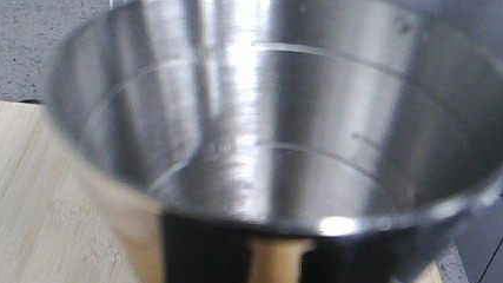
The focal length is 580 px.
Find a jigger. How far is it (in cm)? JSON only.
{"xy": [282, 144], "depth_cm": 12.1}
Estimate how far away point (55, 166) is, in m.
0.25
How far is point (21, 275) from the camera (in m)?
0.21
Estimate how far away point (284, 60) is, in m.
0.11
